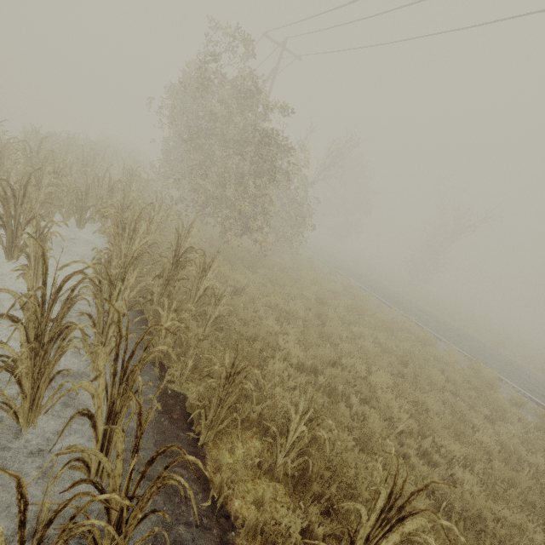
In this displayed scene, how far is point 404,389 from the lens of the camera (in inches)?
241

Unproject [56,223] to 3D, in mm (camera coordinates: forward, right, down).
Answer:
(4723, -3741, -849)

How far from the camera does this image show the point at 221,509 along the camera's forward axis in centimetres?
282

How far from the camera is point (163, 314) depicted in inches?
167

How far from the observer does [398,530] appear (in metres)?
2.02

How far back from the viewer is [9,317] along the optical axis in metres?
2.78

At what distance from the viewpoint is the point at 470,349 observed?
13.4 metres

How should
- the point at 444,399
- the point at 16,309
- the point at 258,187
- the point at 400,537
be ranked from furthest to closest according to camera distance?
the point at 258,187
the point at 444,399
the point at 16,309
the point at 400,537

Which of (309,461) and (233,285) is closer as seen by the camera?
(309,461)

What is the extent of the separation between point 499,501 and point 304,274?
364 inches

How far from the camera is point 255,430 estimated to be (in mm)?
3914

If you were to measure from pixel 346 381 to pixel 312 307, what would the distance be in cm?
409

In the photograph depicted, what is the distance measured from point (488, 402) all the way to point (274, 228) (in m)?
12.4

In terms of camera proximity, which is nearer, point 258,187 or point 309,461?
point 309,461

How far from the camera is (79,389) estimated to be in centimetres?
348

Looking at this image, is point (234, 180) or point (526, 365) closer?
point (234, 180)

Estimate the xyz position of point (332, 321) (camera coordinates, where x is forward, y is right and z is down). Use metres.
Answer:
(8.62, 1.90, 1.55)

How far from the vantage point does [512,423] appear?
7.41 m

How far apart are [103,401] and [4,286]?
13.6ft

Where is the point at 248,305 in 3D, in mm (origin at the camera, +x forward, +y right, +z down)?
(7137, -636, 859)

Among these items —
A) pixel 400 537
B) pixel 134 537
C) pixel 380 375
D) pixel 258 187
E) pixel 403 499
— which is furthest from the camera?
pixel 258 187

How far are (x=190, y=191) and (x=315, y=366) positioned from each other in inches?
423
